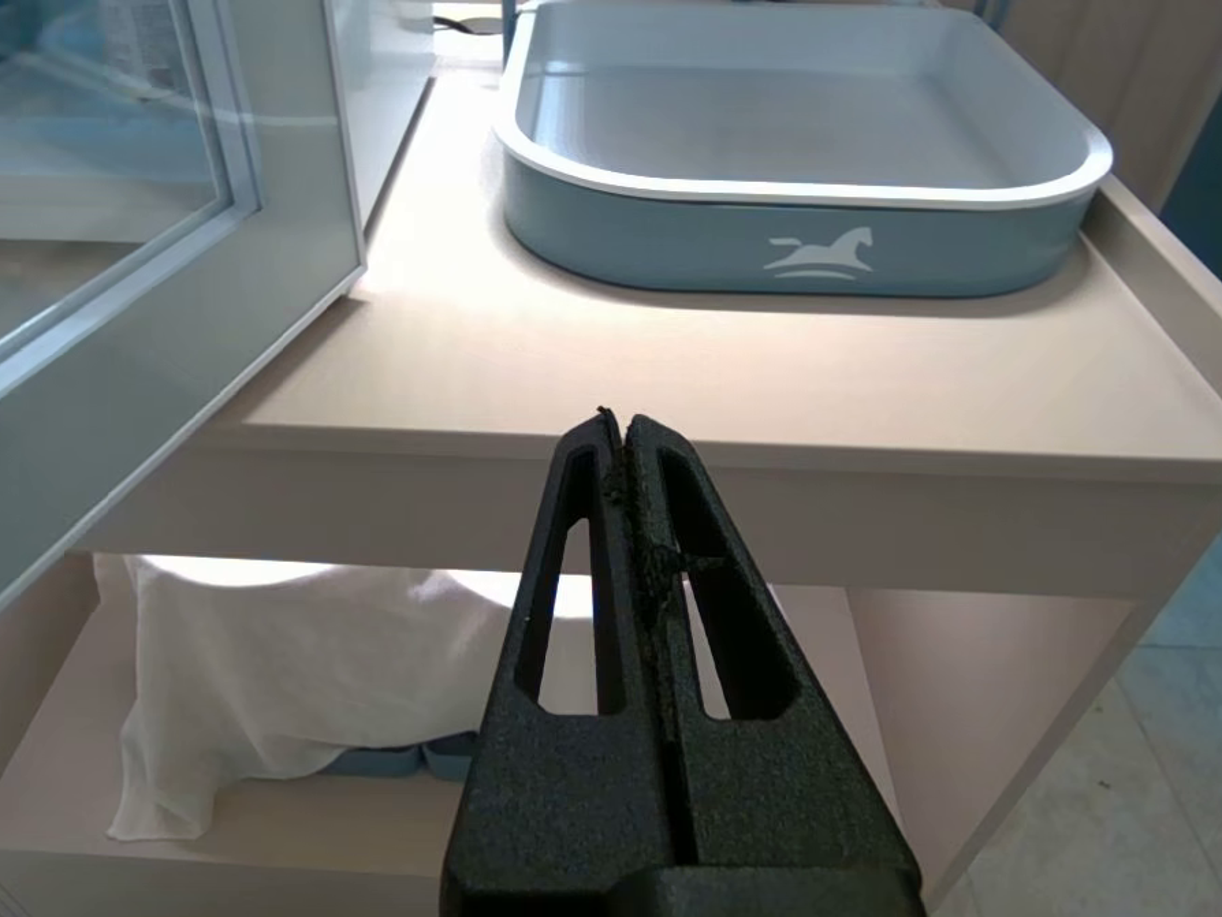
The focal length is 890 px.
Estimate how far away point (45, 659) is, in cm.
85.6
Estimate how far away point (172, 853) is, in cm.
75.5
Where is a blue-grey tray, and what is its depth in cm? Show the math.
Pixel: (807, 246)
Edges: (501, 141), (1109, 156)
Apparent span = √((1109 - 501)² + (156 - 141)²) = 608 px
True span ≈ 32.6 cm
Depth = focal length × true span / apparent span = 890 × 32.6 / 608 = 47.7 cm
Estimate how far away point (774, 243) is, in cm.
45.3
